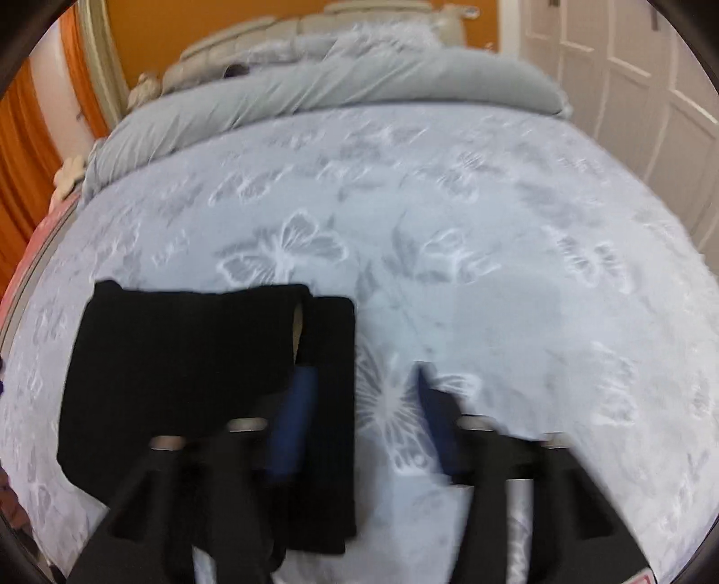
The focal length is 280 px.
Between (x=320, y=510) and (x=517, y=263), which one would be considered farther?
(x=517, y=263)

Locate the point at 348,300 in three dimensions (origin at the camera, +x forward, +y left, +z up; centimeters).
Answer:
(21.0, 1.0, 0.1)

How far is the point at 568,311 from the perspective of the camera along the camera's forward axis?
7.85 inches

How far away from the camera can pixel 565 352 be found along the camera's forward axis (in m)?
0.179

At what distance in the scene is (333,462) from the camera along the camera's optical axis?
5.45 inches

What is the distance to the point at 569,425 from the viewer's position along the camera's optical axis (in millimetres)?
147

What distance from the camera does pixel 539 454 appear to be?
0.062 m

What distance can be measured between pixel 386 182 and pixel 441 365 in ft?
0.816

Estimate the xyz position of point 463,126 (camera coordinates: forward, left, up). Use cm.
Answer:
(46.0, -20.7, 36.1)

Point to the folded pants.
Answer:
[189, 364]

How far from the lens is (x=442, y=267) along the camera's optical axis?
0.243 m

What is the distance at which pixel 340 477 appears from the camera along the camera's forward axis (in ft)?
0.438

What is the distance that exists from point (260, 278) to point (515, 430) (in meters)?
0.255

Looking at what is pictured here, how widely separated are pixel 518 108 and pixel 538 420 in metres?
0.807

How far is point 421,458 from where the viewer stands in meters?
0.156

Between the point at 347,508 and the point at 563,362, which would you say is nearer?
the point at 347,508

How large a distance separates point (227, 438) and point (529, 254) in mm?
284

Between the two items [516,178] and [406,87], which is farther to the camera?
[406,87]
